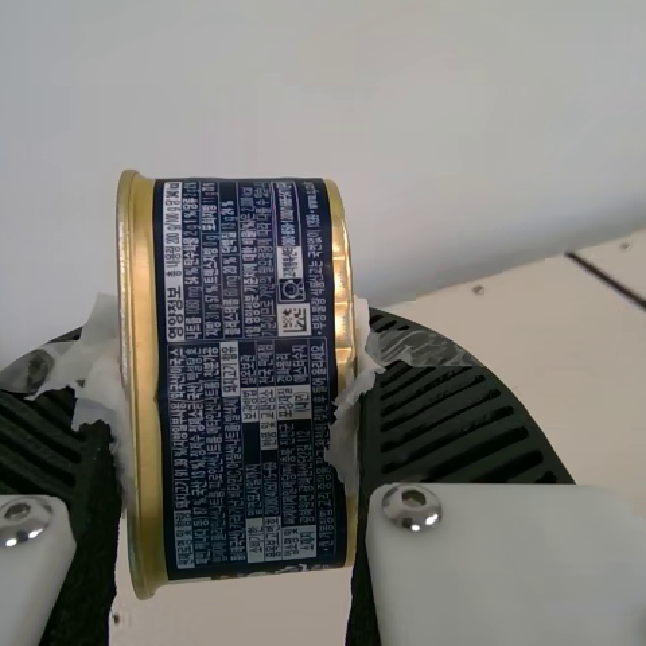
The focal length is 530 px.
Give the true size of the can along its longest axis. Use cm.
7.8 cm

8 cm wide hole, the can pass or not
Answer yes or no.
Yes

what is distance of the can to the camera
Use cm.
10.2 cm

